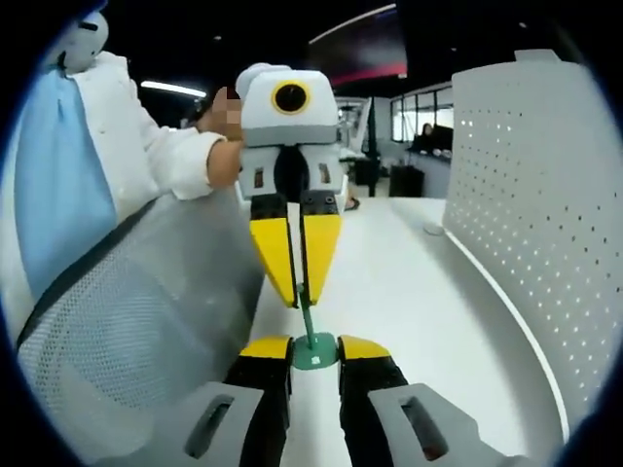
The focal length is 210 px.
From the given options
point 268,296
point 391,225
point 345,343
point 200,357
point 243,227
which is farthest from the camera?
point 391,225

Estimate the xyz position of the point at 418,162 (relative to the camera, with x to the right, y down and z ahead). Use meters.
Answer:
(1.335, -1.009, 2.305)

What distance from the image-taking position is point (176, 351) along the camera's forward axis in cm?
14.7

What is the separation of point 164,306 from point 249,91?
0.673 ft

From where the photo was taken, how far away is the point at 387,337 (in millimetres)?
211

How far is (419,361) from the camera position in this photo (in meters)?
0.175

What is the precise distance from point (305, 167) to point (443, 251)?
0.340m

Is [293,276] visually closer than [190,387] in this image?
Yes

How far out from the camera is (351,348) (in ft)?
0.290

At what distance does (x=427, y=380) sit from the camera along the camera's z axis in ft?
0.498

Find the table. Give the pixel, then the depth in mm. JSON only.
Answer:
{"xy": [409, 292], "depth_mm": 271}

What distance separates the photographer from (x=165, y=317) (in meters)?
0.153

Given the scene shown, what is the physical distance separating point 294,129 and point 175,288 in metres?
0.194

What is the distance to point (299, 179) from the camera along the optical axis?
16.9 cm

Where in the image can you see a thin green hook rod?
(306, 316)

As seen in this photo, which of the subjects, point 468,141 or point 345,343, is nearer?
point 345,343

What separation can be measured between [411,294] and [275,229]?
0.789 ft

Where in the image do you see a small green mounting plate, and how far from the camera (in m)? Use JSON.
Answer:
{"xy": [314, 353], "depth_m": 0.092}

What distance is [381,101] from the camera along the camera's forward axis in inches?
162.57

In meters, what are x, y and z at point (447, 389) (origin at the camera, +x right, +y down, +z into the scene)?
(0.135, 0.152, 0.136)
